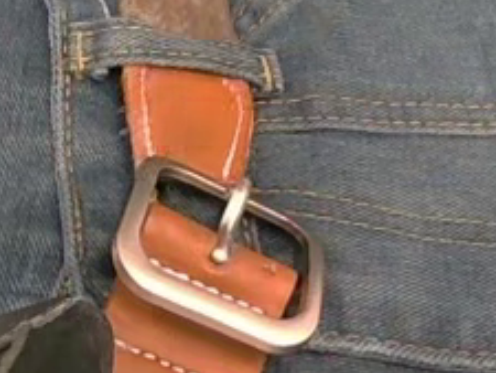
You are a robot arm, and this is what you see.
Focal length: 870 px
Any idea how wide the silver buckle near (155, 285) is?

4.0 cm

How far back from the lens is the silver buckle near (155, 285)?

15.5 cm

